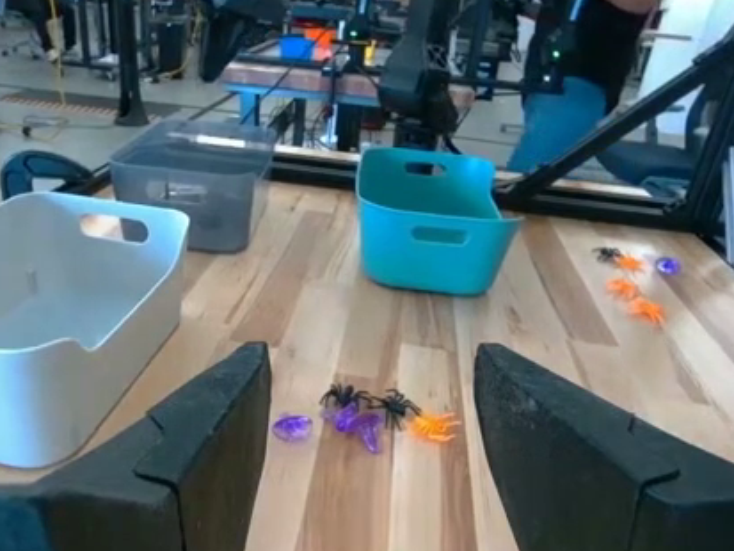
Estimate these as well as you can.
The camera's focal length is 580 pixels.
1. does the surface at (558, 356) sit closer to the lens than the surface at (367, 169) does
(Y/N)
Y
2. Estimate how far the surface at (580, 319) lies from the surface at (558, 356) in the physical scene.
0.074 m
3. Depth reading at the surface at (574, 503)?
0.074 m
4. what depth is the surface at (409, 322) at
0.474 m
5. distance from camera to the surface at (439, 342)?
0.454 m
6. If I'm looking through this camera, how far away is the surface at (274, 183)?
0.751 m
